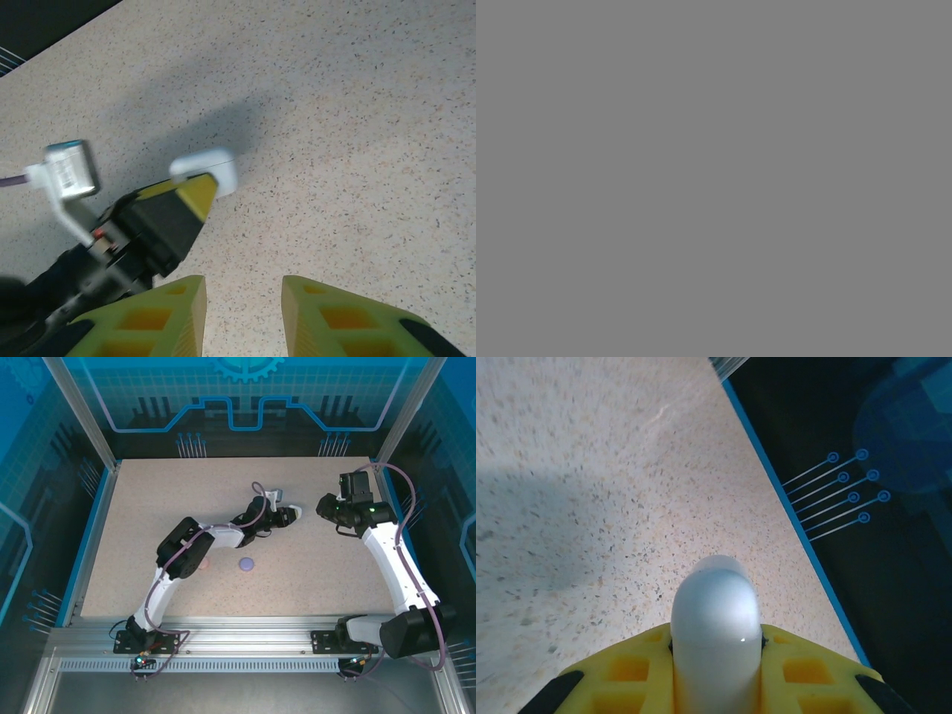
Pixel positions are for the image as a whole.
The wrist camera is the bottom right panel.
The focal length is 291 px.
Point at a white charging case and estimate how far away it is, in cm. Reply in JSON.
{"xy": [715, 632], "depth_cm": 6.0}
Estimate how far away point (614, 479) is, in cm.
20.9
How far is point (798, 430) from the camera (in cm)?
49.5
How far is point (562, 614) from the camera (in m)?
0.145
